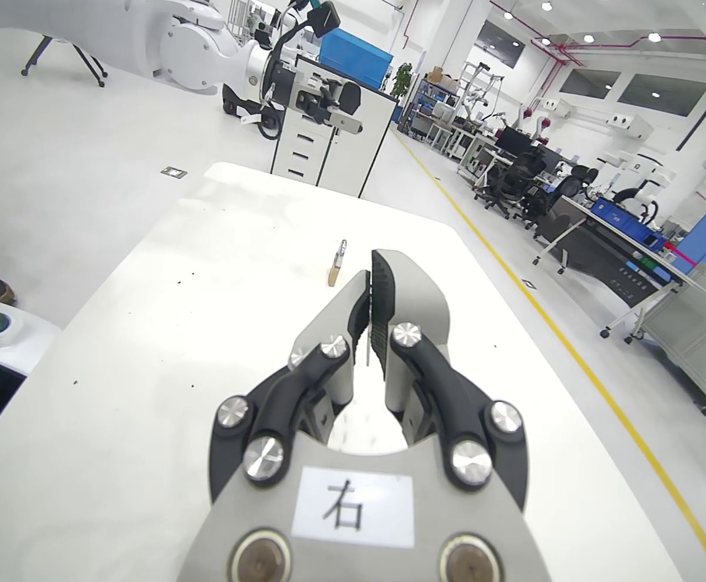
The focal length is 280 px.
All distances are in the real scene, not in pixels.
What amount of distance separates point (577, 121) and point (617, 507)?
7.593 m

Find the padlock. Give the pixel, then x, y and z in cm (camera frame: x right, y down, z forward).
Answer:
(336, 263), at (-2.2, -3.9, 39.8)

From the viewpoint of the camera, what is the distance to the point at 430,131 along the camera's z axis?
5.450 meters

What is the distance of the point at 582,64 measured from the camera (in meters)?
4.882

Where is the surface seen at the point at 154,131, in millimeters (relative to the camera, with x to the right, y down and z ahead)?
(-1767, -1406, 2290)

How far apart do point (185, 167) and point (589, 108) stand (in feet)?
23.754

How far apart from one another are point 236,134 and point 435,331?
347.6cm

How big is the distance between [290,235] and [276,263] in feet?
0.286

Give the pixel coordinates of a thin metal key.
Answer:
(367, 346)

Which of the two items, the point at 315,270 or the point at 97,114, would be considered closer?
the point at 315,270

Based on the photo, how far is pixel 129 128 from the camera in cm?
218.7

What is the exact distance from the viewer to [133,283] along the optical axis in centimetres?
30.2

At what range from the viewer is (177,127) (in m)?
2.501

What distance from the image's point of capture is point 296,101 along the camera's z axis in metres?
0.387

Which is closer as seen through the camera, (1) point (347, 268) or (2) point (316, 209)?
(1) point (347, 268)

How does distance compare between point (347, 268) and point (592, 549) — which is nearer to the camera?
point (592, 549)

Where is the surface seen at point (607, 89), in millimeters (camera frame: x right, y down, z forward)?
(4946, -3864, 4723)

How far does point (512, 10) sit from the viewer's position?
15.225 feet

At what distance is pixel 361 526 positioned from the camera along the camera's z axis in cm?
5.5
